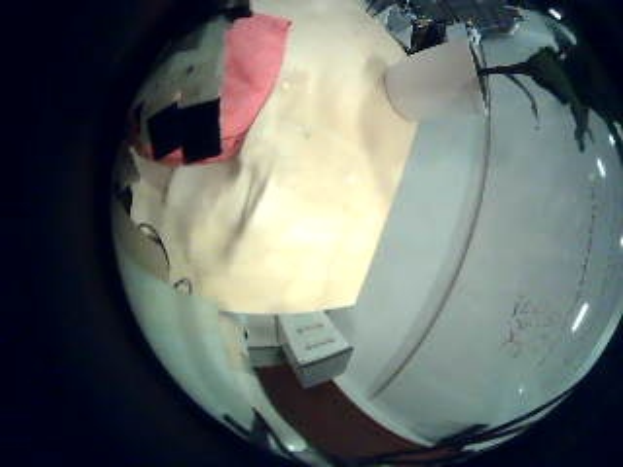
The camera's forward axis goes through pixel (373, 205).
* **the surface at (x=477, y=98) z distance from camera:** 190mm
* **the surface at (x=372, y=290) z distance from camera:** 879mm
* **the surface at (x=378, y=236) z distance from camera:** 384mm
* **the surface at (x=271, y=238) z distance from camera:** 207mm
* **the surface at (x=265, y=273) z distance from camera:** 205mm
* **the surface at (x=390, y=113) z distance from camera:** 324mm
